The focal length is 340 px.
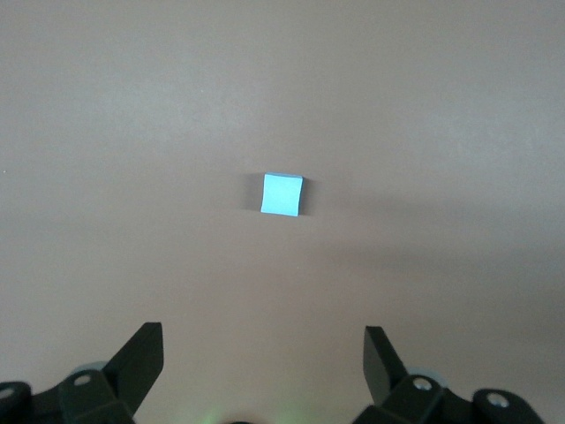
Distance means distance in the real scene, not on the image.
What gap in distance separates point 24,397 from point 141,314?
610 mm

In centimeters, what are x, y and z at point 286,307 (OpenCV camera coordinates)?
(0.2, 17.3, 64.4)

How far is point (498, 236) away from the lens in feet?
1.99

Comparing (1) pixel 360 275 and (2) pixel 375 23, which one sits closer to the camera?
(2) pixel 375 23

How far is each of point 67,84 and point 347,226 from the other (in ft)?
1.77

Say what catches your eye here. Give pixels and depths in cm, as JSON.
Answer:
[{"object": "blue cube", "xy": [282, 193], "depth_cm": 54.7}]

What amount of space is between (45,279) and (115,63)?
16.60 inches

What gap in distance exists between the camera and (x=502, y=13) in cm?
53.8

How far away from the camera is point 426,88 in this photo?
1.846 ft

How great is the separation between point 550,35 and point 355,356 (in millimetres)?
638

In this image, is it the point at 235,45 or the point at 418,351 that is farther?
the point at 418,351

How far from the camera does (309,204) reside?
23.85 inches

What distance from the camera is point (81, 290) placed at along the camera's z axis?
0.65 meters

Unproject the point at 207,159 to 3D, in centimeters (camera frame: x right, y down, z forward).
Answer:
(-13.6, -9.8, 59.5)

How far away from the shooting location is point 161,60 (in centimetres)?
56.5

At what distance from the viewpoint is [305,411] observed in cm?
68.5

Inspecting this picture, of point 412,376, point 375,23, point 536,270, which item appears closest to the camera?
point 412,376

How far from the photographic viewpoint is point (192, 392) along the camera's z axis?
2.245ft
